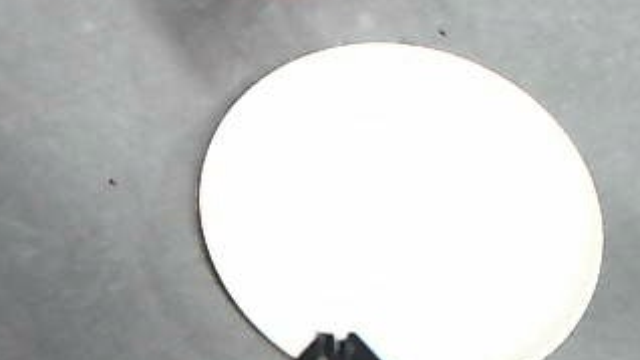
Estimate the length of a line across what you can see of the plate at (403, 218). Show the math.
True size ~ 20.9 cm
Edge pixels: (207, 152), (599, 277)
Size in pixels = sqrt((599 - 207)**2 + (277 - 152)**2) = 411 px
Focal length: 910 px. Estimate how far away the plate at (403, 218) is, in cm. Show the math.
Depth = focal length * true size / size in pixels = 910 * 20.9 / 411 = 46.3 cm
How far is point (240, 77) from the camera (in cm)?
51.6
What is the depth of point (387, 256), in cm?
45.8
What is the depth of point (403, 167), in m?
0.487
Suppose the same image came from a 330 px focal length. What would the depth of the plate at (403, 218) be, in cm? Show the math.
Depth = focal length * true size / size in pixels = 330 * 20.9 / 411 = 16.8 cm
